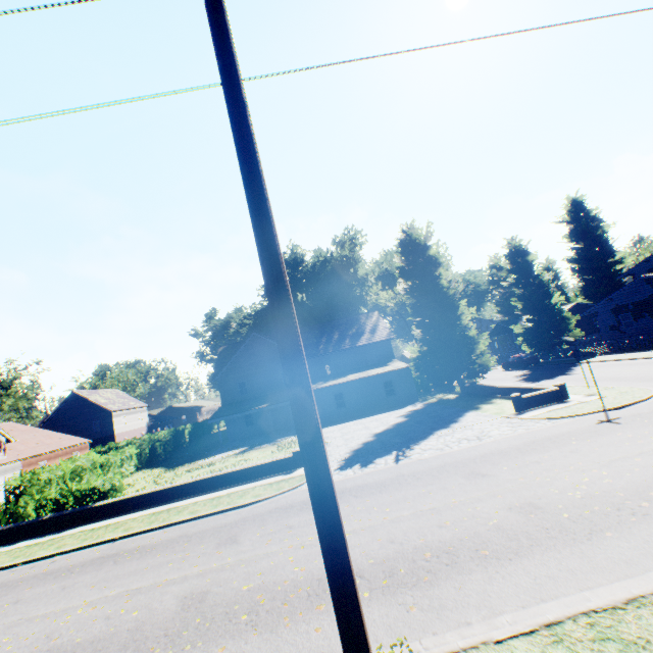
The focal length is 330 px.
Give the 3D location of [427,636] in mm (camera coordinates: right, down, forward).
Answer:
(1533, 4724, 4980)

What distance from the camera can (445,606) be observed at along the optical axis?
17.9ft

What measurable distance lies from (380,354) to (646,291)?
2643cm

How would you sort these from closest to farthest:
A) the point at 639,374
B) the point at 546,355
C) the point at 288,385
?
1. the point at 288,385
2. the point at 639,374
3. the point at 546,355

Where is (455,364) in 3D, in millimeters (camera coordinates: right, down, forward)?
(10340, 3065, 26156)

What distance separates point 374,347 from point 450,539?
101ft

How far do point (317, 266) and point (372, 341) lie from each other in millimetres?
23147

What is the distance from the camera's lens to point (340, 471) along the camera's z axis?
1435 cm

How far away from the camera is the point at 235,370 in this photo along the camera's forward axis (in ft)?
121

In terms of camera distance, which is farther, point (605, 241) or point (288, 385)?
point (605, 241)

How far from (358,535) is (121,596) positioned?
6193 millimetres

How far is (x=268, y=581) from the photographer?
741 centimetres

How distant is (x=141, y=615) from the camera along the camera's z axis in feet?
23.8

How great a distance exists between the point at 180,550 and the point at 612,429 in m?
15.3

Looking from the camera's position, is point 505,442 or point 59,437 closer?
point 505,442

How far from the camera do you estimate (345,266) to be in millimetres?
51812

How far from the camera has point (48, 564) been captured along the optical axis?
11.8m

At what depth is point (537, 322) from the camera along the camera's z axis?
129ft

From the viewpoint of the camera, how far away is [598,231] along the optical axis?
56.9 meters

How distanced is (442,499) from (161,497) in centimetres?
1374

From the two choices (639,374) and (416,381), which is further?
(416,381)

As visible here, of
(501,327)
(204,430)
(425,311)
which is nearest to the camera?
(425,311)

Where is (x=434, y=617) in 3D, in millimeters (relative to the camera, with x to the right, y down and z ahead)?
(1744, 4719, 5289)
